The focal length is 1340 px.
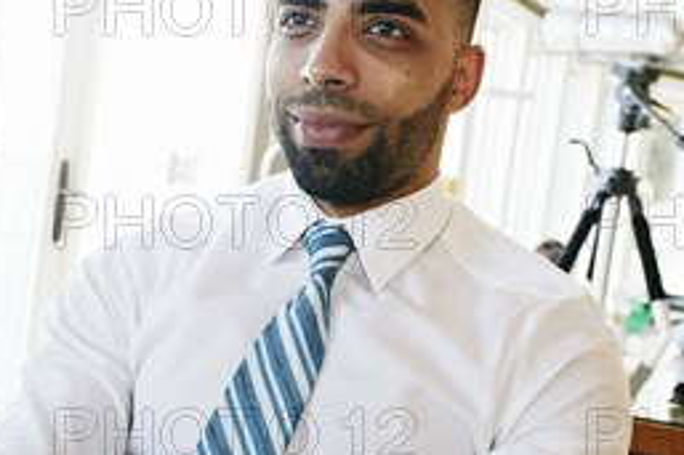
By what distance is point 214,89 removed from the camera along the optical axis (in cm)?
371

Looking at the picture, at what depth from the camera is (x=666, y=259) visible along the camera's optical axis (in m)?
8.18

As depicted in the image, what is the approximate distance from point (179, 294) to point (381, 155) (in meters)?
0.26

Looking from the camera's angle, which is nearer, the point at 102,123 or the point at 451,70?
the point at 451,70

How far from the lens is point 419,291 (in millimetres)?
1296

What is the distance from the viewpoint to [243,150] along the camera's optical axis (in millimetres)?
3672

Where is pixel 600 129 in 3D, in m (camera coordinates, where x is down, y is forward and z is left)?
(-0.56, 7.73, -1.47)

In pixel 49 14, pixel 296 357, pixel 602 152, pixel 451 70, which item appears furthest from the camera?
pixel 602 152

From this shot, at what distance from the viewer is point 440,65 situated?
147cm

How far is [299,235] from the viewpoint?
1.35 metres

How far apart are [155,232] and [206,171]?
7.70ft

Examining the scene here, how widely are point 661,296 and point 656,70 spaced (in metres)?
0.55

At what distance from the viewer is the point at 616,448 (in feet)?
3.91

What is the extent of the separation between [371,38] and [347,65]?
40mm

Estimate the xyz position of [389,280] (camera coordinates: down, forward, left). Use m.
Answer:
(0.05, 1.30, -0.05)

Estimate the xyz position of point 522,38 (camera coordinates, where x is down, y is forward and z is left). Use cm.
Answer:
(-83, 600, -80)

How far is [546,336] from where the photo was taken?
1249mm

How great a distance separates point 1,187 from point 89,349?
1.72 meters

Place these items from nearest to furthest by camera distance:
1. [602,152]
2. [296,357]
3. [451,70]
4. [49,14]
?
[296,357]
[451,70]
[49,14]
[602,152]

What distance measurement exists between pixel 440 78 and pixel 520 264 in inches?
9.7

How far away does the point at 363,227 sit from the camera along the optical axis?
1.34 metres

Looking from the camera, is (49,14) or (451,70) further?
(49,14)

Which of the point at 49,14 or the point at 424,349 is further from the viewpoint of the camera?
the point at 49,14
